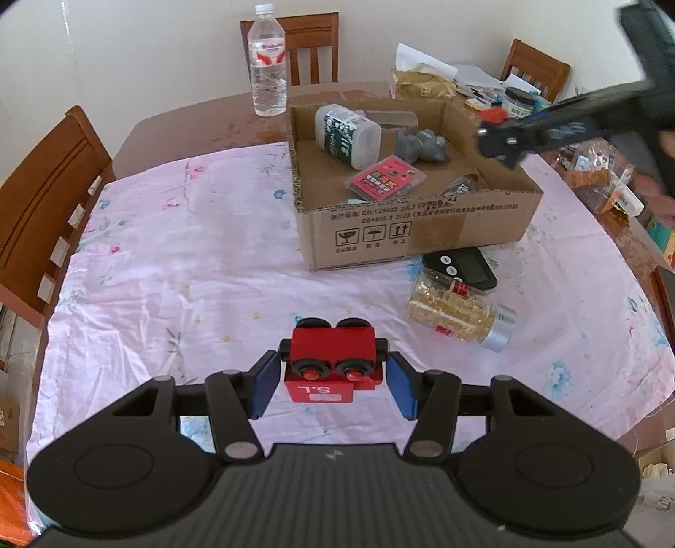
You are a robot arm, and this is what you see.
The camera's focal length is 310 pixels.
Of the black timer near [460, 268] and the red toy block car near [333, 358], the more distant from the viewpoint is the black timer.
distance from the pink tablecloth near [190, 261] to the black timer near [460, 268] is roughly twenty-seven centimetres
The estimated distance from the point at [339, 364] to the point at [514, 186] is thirty centimetres.
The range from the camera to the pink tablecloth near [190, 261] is thirty centimetres.
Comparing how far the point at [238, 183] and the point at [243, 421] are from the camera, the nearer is the point at [243, 421].
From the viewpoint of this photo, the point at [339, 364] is thirteen centimetres away.
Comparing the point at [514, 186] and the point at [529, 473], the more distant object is the point at [514, 186].
